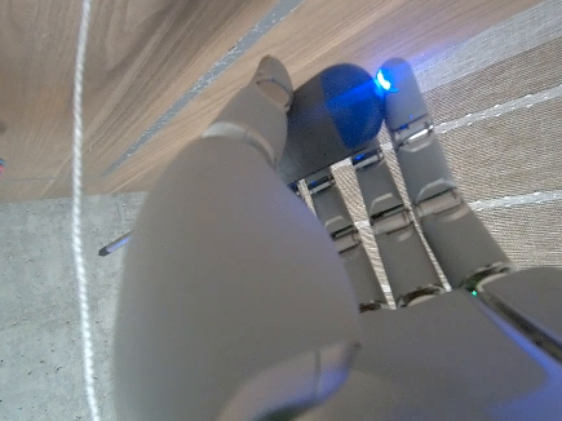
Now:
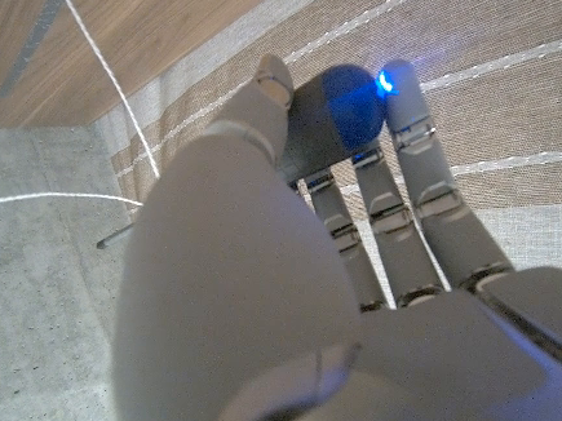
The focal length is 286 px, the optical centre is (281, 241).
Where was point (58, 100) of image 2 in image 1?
[144, 176]
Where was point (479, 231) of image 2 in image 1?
on the gripper
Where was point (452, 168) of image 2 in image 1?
hidden
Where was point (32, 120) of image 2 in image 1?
[120, 189]
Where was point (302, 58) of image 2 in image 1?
hidden
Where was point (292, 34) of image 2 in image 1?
hidden
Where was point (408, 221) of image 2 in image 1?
on the gripper
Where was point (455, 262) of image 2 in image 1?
on the gripper
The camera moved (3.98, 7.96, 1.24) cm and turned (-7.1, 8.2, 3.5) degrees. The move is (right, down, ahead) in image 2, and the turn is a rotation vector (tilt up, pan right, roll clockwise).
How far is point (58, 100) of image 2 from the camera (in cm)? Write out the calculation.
Match in image 1: (144, 176)
Lens distortion: small, but non-square pixels can throw off triangulation
Depth by eye ≈ 66.6 cm
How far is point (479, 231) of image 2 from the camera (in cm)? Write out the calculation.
Match in image 1: it moves with the camera, so can't triangulate
Depth by eye ≈ 10.2 cm
